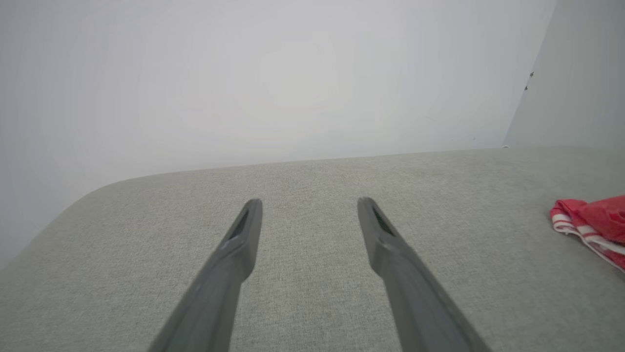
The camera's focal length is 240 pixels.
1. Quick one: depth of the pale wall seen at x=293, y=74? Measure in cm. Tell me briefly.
Looking through the camera, the pale wall seen at x=293, y=74 is about 52.6 cm away.
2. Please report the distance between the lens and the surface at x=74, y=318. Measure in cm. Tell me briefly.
The depth of the surface at x=74, y=318 is 20.0 cm.
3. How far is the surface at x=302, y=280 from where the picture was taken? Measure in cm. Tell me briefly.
The surface at x=302, y=280 sits 22.0 cm from the camera.
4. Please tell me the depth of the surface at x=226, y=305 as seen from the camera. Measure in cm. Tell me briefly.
The distance from the camera to the surface at x=226, y=305 is 6.4 cm.
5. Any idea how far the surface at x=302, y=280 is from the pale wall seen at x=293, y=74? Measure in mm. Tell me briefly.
The distance from the surface at x=302, y=280 to the pale wall seen at x=293, y=74 is 435 mm.
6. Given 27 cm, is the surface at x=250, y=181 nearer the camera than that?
no
